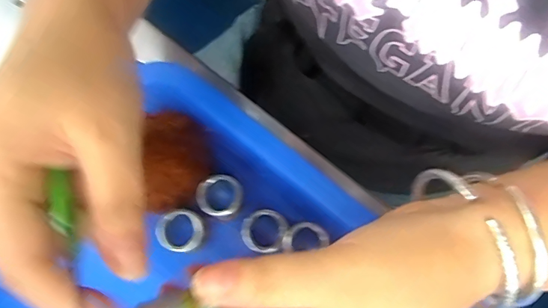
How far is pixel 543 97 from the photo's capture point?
0.595 ft

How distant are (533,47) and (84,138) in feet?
0.578

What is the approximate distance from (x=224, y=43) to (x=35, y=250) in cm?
38.8

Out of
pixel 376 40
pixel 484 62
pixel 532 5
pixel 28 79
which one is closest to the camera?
pixel 28 79

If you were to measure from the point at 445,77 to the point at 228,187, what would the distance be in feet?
0.417

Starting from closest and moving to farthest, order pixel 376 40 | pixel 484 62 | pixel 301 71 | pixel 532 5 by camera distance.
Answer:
pixel 532 5
pixel 484 62
pixel 376 40
pixel 301 71

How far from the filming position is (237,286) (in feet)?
0.511

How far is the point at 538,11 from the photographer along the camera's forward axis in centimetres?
16.8

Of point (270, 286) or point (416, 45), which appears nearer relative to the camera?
point (270, 286)

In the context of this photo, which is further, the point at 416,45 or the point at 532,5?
the point at 416,45

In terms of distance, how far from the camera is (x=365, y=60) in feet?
0.815

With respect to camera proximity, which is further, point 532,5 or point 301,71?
point 301,71

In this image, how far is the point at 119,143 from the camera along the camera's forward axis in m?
0.155

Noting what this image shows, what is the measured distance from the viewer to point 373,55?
0.232 metres

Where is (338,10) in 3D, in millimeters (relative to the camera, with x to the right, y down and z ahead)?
(34, -75, 225)

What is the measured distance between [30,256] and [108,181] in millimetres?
35

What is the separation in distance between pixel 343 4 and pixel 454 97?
0.238ft

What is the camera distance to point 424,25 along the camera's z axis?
0.660ft

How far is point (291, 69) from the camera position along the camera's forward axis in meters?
0.367

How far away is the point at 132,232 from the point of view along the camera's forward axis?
15.4 cm

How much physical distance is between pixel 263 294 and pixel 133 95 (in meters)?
0.089

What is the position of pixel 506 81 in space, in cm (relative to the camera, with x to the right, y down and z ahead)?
(10.1, -3.2, 18.8)

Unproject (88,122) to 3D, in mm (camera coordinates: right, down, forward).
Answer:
(-65, -11, 150)
